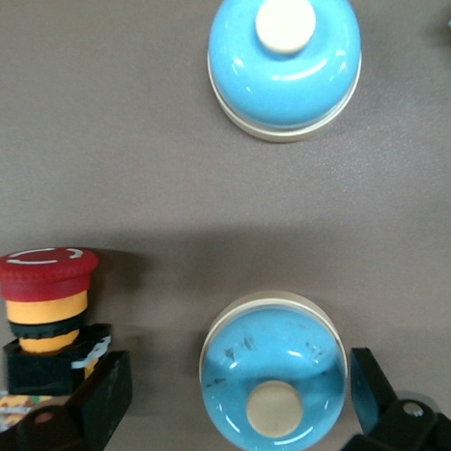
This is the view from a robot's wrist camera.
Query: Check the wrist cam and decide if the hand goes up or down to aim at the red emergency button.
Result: up
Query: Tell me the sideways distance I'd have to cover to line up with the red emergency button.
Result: 0.070 meters to the left
